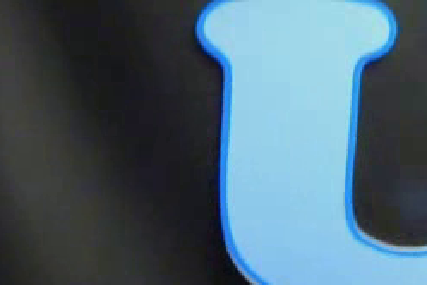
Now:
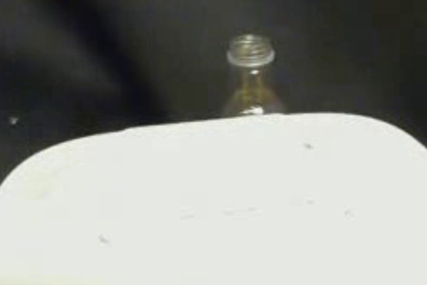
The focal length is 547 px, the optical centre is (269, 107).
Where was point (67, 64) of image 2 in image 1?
out of view
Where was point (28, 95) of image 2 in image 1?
out of view
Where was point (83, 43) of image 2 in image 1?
out of view
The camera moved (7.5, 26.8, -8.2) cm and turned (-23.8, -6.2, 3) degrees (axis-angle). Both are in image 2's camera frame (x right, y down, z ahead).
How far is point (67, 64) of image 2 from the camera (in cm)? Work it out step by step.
Same point in image 1: out of view, so can't triangulate
Depth: about 70.8 cm
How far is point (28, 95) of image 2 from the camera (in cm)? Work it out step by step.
Same point in image 1: out of view, so can't triangulate
Depth: about 74.3 cm
